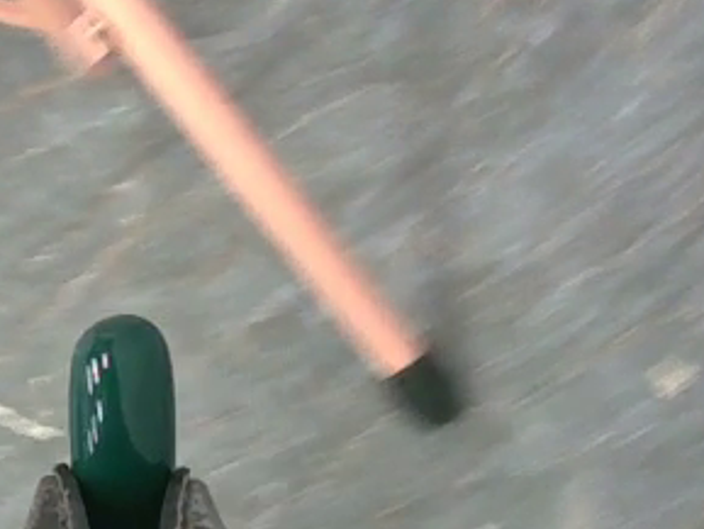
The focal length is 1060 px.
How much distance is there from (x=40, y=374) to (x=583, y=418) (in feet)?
0.613

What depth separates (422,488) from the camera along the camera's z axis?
0.325 meters

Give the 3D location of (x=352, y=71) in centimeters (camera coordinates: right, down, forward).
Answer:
(-0.2, -6.9, 39.9)

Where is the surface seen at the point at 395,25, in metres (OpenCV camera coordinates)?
(0.013, -0.085, 0.402)

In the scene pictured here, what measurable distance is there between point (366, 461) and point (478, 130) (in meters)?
0.120

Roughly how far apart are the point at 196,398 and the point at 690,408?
15.2 cm

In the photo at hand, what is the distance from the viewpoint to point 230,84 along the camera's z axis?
409 millimetres

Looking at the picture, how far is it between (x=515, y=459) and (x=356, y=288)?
7.4 centimetres

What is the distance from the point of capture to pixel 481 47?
1.278 ft

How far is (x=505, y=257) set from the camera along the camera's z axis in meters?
0.353

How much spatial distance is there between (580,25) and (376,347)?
0.144 m

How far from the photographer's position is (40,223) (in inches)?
15.87

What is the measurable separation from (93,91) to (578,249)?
0.656ft

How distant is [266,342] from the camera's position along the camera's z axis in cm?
35.9

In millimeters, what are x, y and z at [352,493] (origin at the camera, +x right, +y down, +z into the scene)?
(-1, 71, 329)

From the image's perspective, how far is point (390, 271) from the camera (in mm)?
360

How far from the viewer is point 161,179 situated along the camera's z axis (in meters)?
0.398

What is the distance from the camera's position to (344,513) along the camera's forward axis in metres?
0.327
